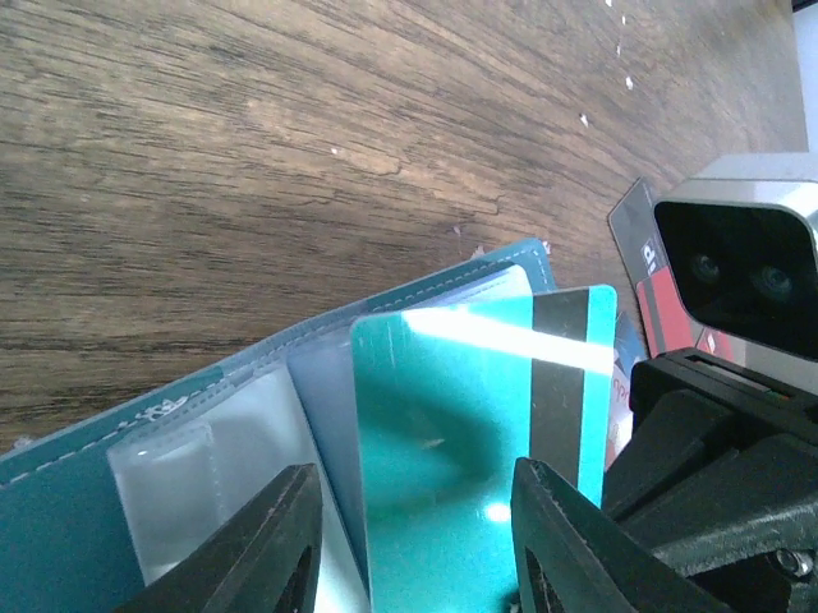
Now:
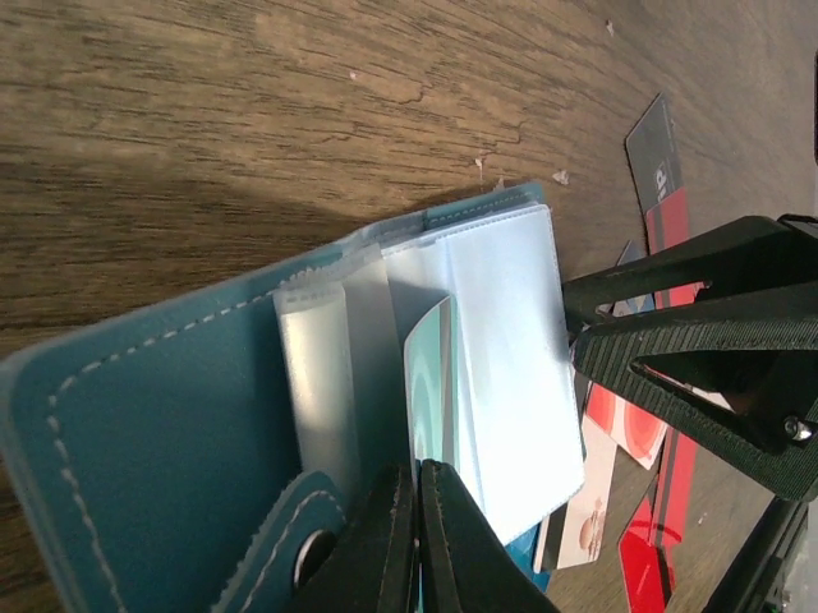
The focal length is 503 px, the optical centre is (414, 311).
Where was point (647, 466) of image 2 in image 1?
hidden
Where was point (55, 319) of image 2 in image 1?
[42, 343]
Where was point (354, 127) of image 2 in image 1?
[334, 193]
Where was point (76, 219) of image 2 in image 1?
[72, 257]
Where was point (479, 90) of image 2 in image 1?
[456, 167]
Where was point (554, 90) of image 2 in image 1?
[530, 169]
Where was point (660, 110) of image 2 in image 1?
[642, 192]
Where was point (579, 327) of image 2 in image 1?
moved
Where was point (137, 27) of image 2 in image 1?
[144, 106]
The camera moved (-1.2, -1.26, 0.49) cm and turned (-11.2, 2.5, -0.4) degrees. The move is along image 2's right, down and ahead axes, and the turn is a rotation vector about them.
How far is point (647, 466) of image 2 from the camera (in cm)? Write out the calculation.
Match in image 1: hidden, so can't triangulate
Estimated depth ≈ 24.9 cm
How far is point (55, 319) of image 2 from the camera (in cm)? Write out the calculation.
Match in image 1: (42, 343)
Lens distortion: small
With the camera's turn undone = (42, 343) rotated by (11.2, -2.5, 0.4) degrees = (4, 241)
Disparity in y = 241 - 319 = -78 px
Pixels from centre = 241 - 311 = -70 px
Depth = (focal length * move down - pixels from centre * move ahead) / disparity = (503 * (-1.26) - (-70) * 0.49) / (-78) = (-633.78 - (-34.3)) / (-78) = -599.48 / (-78) = 7.7 cm
